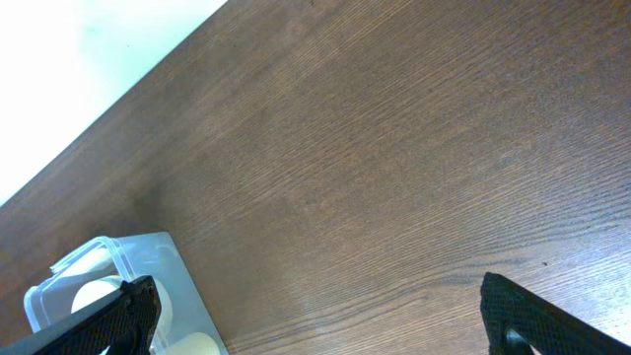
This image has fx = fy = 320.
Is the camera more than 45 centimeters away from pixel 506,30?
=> No
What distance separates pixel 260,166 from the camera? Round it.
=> 39 centimeters
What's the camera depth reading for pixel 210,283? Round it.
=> 42 centimeters
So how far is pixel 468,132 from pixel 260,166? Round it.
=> 23 centimeters
